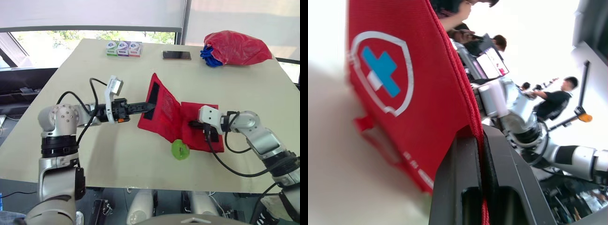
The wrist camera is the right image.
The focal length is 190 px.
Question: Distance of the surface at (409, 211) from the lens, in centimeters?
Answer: around 21.6 cm

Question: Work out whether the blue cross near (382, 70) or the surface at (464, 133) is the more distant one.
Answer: the blue cross near (382, 70)

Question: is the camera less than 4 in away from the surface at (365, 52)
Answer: nope

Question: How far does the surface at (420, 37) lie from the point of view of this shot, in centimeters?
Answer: around 9.5 cm

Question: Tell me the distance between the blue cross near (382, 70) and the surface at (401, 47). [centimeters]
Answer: around 4.2 cm

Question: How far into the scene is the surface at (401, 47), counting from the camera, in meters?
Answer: around 0.115 m

